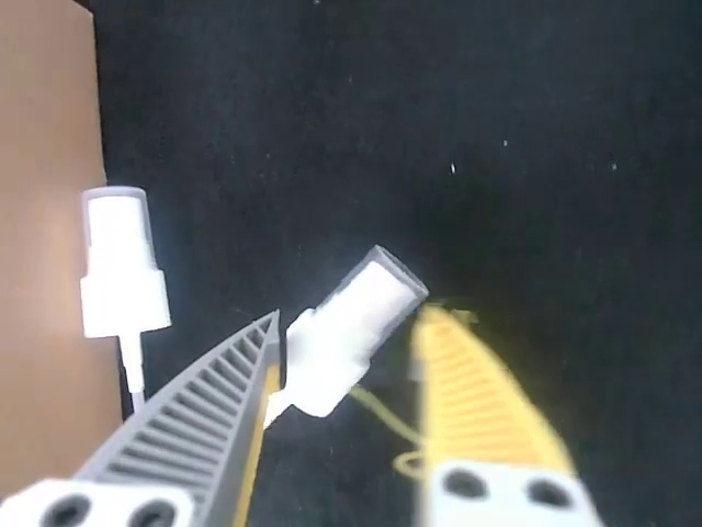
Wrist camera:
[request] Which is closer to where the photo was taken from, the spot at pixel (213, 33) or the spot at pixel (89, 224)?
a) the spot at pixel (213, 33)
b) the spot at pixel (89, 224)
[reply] b)
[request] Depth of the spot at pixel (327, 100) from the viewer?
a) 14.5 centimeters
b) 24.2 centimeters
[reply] a)
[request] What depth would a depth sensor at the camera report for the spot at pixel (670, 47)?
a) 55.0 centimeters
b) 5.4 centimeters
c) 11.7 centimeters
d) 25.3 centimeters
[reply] c)
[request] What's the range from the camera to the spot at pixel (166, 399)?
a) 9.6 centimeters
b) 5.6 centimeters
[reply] a)
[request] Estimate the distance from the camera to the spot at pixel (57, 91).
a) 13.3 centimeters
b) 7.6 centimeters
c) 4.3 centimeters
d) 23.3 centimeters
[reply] a)
